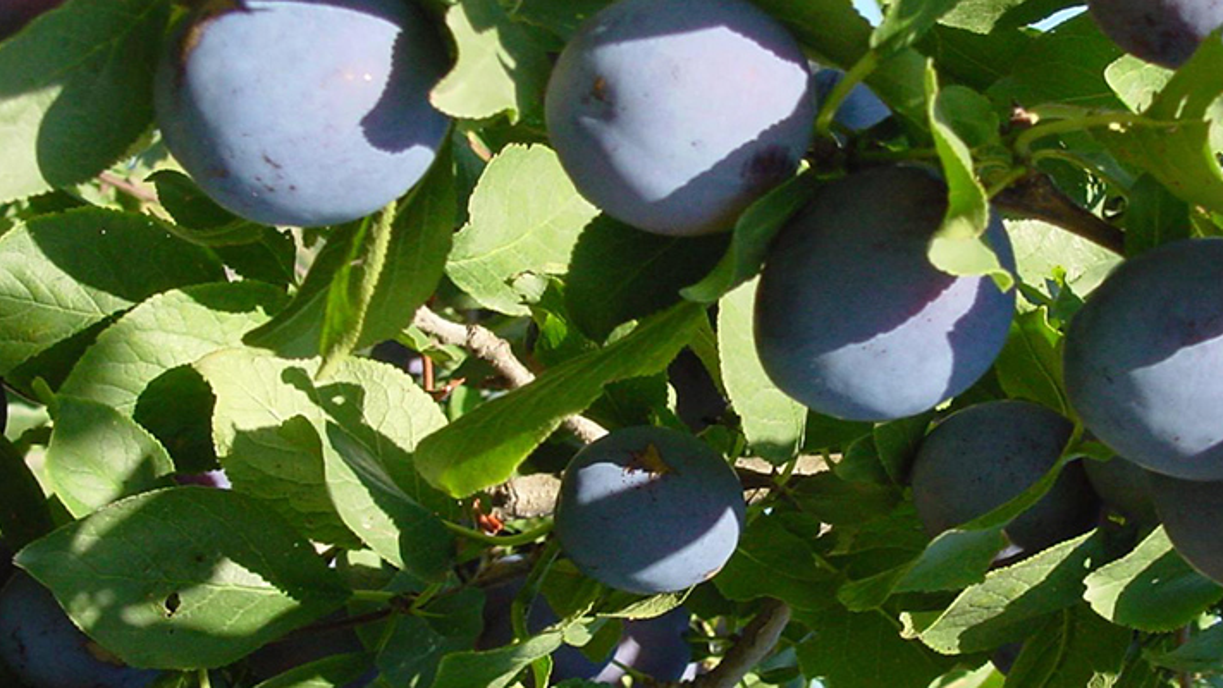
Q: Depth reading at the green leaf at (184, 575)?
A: 17.1 inches
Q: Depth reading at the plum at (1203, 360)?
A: 13.4 inches
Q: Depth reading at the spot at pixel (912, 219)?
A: 13.0 inches
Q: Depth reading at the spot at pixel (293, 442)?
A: 17.1 inches
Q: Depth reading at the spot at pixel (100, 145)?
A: 13.5 inches
